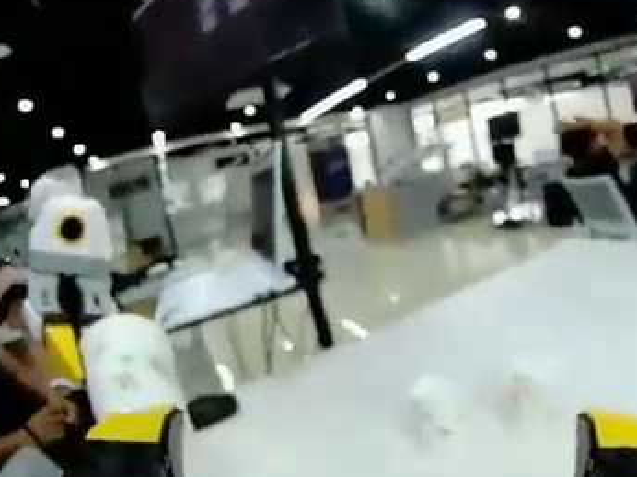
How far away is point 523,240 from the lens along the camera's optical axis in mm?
4085

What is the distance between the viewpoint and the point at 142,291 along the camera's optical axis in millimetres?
1753

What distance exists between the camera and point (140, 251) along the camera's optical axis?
591.6cm

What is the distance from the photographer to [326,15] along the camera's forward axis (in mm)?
511

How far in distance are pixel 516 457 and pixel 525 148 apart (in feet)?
19.14

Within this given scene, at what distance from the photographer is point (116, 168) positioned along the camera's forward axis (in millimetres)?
5809

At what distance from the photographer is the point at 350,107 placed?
561.8cm

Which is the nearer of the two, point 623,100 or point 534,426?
point 534,426

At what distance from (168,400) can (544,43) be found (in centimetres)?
606.5

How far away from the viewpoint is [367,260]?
4.77 metres

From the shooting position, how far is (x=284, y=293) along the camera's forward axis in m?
0.66

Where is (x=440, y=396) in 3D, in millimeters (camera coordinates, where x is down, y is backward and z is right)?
(162, -359, 120)

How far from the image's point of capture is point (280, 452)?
44.1 centimetres

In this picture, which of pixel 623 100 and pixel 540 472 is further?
pixel 623 100

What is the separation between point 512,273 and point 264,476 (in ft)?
2.48

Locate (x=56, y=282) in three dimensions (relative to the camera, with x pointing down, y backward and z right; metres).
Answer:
(0.035, -0.275, -0.224)

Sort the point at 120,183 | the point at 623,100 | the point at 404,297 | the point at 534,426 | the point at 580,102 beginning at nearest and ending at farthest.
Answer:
the point at 534,426 < the point at 404,297 < the point at 623,100 < the point at 580,102 < the point at 120,183

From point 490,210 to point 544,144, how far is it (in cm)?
135.6

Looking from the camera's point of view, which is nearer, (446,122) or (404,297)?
(404,297)

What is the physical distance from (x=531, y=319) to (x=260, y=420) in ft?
1.62

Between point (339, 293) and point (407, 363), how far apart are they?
3220 mm

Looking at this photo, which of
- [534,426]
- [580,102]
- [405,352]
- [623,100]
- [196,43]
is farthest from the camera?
[580,102]

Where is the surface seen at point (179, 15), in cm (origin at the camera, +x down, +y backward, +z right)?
(-47.4, -70.9, -31.7)
